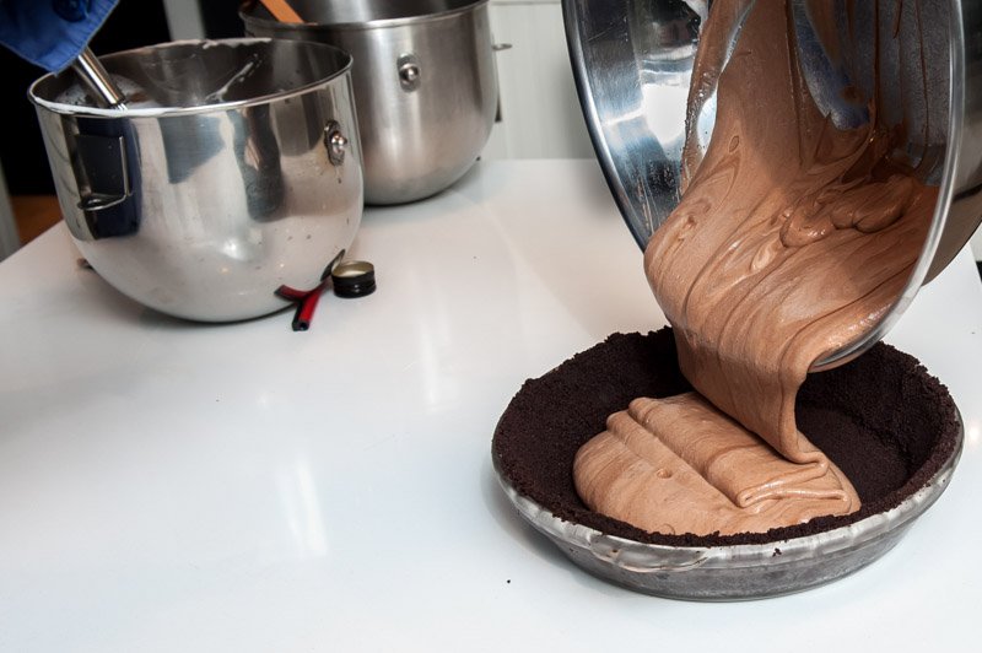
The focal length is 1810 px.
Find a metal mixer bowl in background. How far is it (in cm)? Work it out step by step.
Location: (209, 172)
Edge pixels: (54, 177), (359, 165)
Apparent size = √((359 - 54)² + (177 - 165)²) = 305 px
Real size ≈ 20.3 cm
Distance from the camera = focal length · real size / apparent size = 1810 · 20.3 / 305 = 120.5 cm
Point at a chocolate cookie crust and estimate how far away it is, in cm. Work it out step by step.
Location: (831, 413)
Edge pixels: (496, 431), (956, 427)
Apparent size = √((956 - 496)² + (431 - 427)²) = 460 px
Real size ≈ 26.1 cm
Distance from the camera = focal length · real size / apparent size = 1810 · 26.1 / 460 = 102.7 cm
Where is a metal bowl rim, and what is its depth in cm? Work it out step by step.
Location: (197, 108)
Edge pixels: (34, 103), (351, 64)
Apparent size = √((351 - 34)² + (103 - 64)²) = 319 px
Real size ≈ 20.9 cm
Distance from the camera = focal length · real size / apparent size = 1810 · 20.9 / 319 = 118.6 cm
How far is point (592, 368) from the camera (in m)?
1.07
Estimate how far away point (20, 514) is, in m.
1.05
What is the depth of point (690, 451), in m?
0.99
